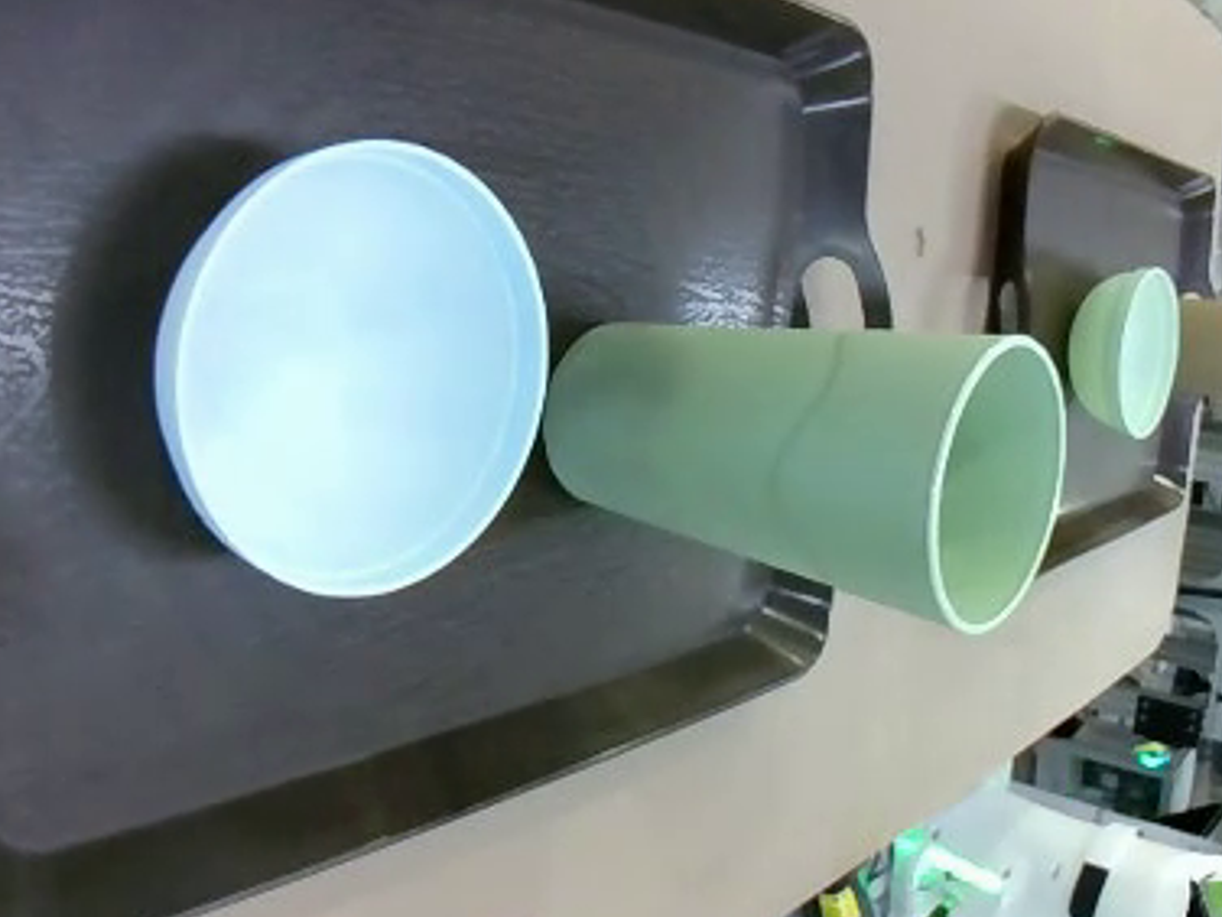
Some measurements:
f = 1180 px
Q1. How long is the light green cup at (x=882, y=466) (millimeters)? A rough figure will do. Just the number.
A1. 172

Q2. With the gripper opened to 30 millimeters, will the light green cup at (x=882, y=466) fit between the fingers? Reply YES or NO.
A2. NO.

